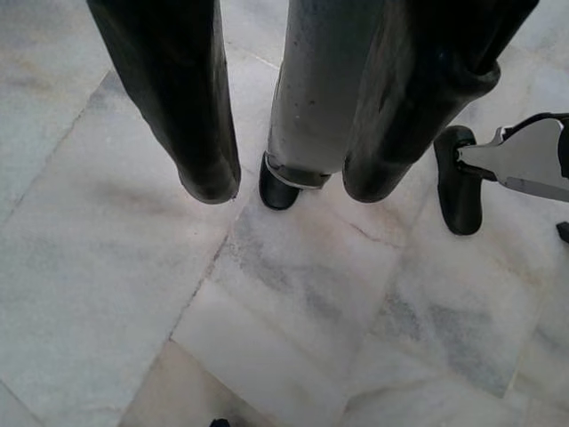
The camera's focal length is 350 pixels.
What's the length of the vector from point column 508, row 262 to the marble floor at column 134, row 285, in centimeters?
62.4 cm
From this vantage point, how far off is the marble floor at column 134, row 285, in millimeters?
546 mm
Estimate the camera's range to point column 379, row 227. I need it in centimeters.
59.3 cm
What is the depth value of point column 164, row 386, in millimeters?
522 mm
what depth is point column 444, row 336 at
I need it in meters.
0.572 m
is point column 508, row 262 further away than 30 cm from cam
yes
